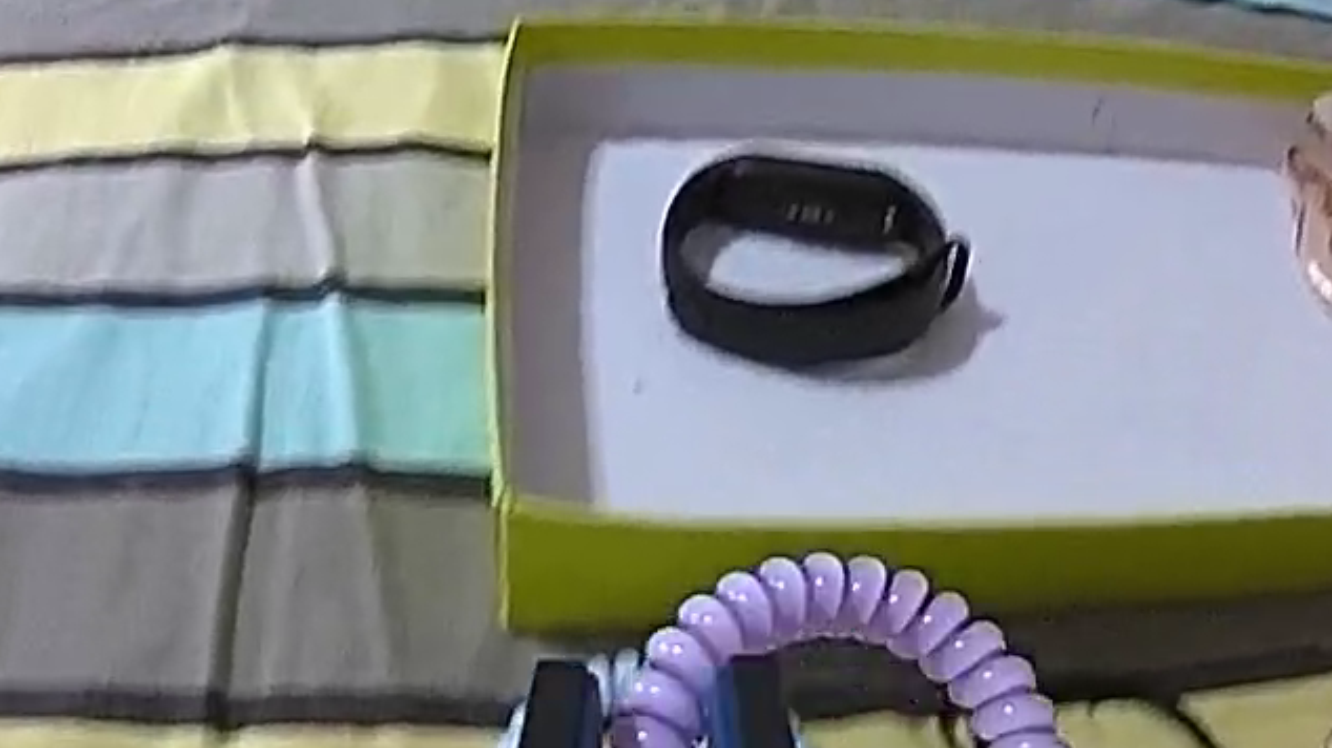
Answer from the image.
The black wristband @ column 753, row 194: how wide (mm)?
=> around 68 mm
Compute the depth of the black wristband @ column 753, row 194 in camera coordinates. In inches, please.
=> around 11.3 in
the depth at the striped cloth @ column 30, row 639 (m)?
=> around 0.209 m
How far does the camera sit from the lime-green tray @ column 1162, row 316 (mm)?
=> around 288 mm
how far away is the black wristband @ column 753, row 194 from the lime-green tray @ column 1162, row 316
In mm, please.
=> around 102 mm
